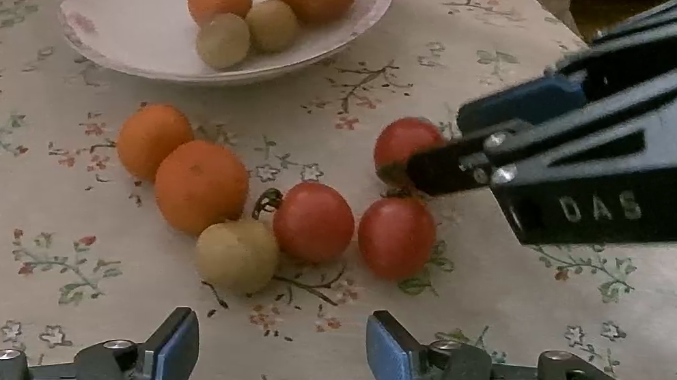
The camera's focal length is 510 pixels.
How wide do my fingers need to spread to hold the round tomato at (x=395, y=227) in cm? 2.8
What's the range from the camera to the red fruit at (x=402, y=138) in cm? 19.0
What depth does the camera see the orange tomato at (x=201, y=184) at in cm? 18.3
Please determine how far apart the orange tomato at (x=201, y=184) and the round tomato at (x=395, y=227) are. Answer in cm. 7.1
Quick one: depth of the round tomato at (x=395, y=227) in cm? 17.7
